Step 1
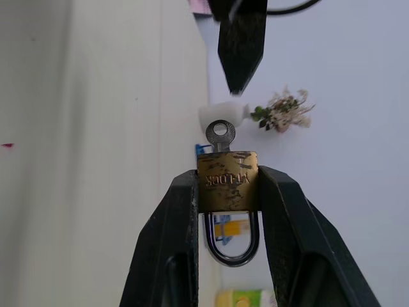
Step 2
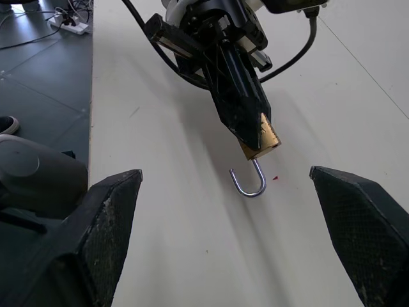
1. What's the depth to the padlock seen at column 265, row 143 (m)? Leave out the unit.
0.150
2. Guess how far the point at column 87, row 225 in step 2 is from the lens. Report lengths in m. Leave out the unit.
0.062
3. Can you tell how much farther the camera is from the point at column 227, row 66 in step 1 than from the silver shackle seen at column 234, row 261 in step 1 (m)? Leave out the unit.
0.024
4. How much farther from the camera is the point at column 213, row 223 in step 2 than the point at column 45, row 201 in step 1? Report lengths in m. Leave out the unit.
0.027
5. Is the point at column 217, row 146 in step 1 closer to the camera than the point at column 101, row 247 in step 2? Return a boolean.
false
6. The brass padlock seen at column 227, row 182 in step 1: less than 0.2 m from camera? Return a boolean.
true
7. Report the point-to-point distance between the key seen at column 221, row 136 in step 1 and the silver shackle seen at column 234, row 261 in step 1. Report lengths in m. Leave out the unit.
0.052
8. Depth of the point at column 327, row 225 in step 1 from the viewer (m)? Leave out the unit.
0.066
